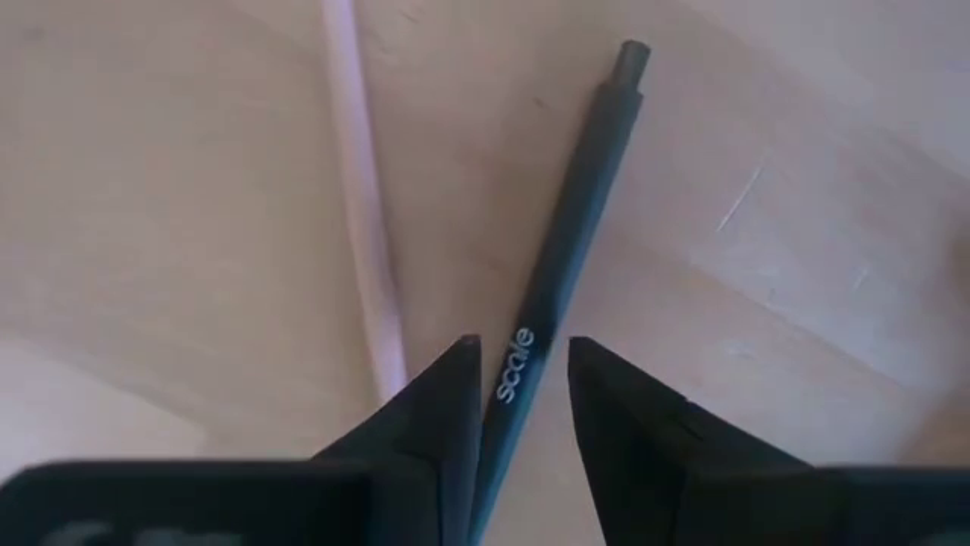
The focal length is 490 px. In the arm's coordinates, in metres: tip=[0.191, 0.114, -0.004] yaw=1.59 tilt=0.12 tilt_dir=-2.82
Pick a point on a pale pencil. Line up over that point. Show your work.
Pale pencil: at (366, 199)
Spot straight below the gripper: (530, 346)
Error right in the picture ~ -0.037 m
Error up in the picture ~ 0.033 m
Picture right, in the arm's axes = (cos(yaw), sin(yaw)) = (cos(1.59), sin(1.59)) = (-0.019, 1.000)
Picture up, in the arm's axes = (-sin(yaw), cos(yaw)) = (-1.000, -0.019)
Move = error right * picture right + error up * picture up = -0.037 * (-0.019, 1.000) + 0.033 * (-1.000, -0.019) = (-0.032, -0.038) m
Target = tip + move = (0.191, 0.114) + (-0.032, -0.038) = (0.159, 0.076) m
Length of the move = sqrt((-0.032)**2 + (-0.038)**2) = 0.050 m
Lined up already (within 0.02 m)? 0.050 >= 0.02, so no
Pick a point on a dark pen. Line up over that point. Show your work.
Dark pen: at (553, 251)
Spot straight below the gripper: (530, 346)
Error right in the picture ~ 0.005 m
Error up in the picture ~ 0.022 m
Picture right, in the arm's axes = (cos(yaw), sin(yaw)) = (cos(1.59), sin(1.59)) = (-0.019, 1.000)
Picture up, in the arm's axes = (-sin(yaw), cos(yaw)) = (-1.000, -0.019)
Move = error right * picture right + error up * picture up = 0.005 * (-0.019, 1.000) + 0.022 * (-1.000, -0.019) = (-0.022, 0.005) m
Target = tip + move = (0.191, 0.114) + (-0.022, 0.005) = (0.169, 0.119) m
Length of the move = sqrt((-0.022)**2 + 0.005**2) = 0.023 m
Lined up already (within 0.02 m)? 0.023 >= 0.02, so no
